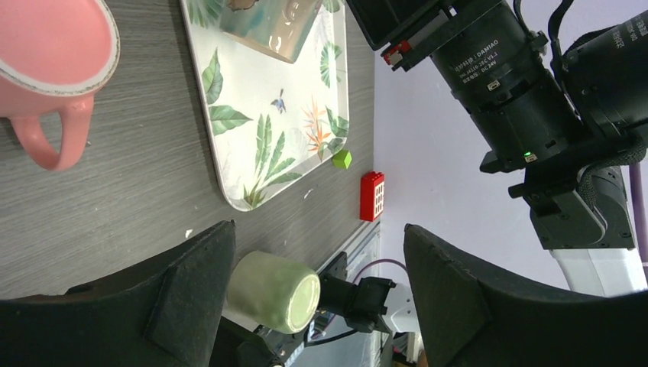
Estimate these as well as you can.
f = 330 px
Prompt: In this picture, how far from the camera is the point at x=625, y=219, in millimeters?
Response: 225 millimeters

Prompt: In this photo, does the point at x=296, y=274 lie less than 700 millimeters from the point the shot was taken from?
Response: yes

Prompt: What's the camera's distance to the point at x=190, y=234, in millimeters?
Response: 348 millimeters

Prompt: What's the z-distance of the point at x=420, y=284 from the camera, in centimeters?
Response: 11.9 centimeters

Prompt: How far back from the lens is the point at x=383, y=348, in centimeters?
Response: 110.5 centimeters

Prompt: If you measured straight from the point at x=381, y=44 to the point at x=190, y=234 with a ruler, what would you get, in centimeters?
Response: 26.3 centimeters

